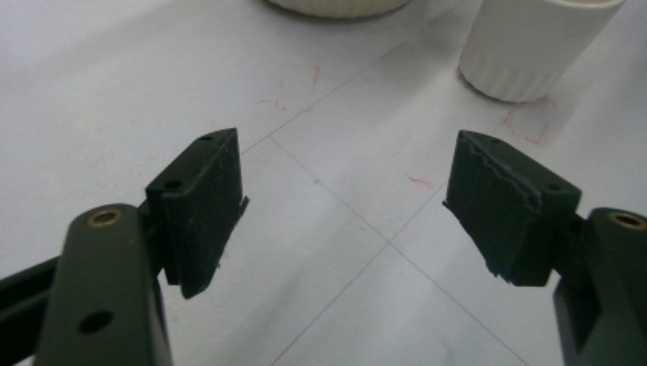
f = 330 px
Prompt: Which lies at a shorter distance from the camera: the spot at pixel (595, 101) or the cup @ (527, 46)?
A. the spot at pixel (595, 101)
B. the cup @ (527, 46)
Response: B

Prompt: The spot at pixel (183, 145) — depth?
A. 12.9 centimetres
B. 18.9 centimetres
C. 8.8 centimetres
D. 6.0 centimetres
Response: B

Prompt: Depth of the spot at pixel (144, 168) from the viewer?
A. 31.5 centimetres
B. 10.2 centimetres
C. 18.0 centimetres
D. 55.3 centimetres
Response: C

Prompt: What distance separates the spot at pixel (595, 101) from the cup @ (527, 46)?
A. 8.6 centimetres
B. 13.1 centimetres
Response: A

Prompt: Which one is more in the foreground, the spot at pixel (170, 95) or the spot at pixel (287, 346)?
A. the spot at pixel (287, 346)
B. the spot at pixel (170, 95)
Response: A

